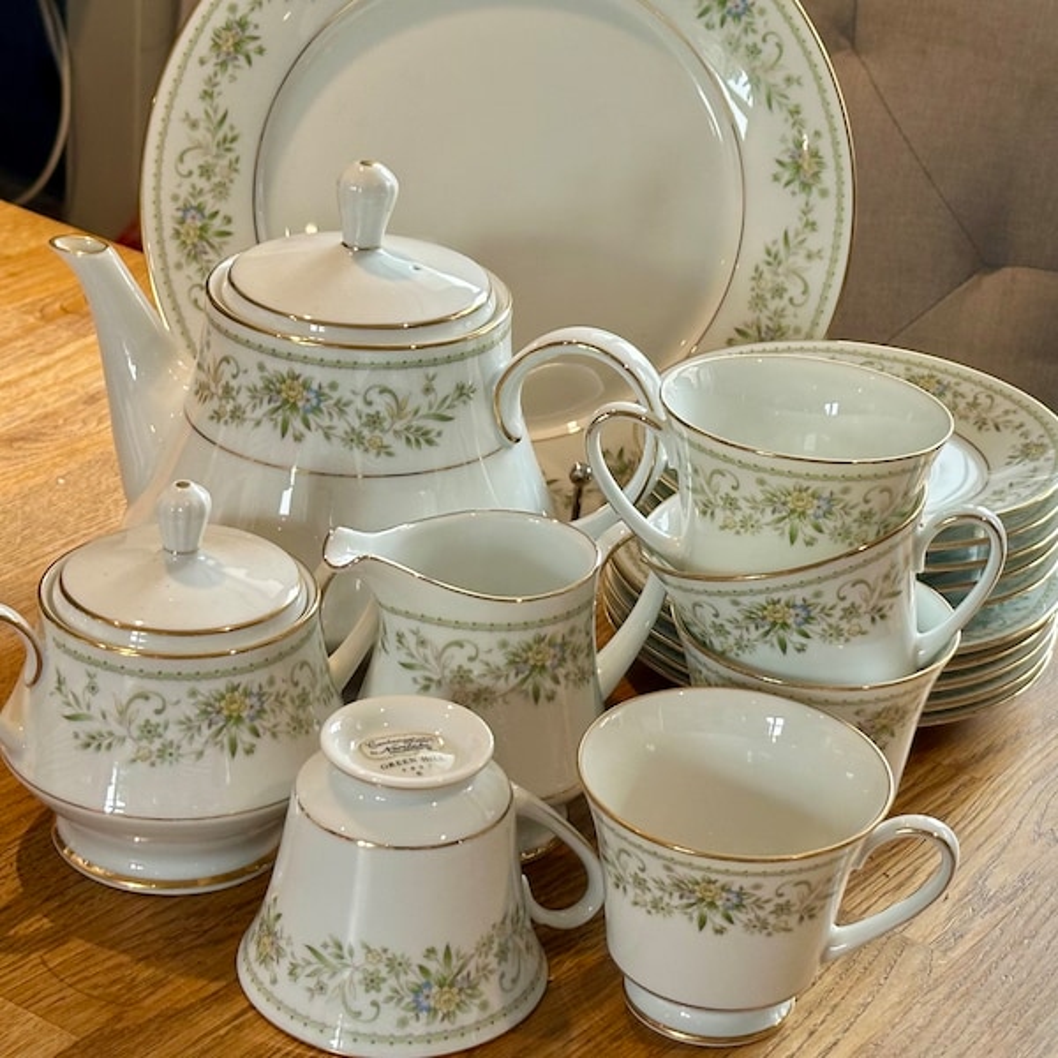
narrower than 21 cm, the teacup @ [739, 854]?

yep

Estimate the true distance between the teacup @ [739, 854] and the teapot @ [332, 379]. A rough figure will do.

~20 cm

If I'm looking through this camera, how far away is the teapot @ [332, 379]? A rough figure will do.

~89 cm

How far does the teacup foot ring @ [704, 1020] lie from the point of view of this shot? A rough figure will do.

~81 cm

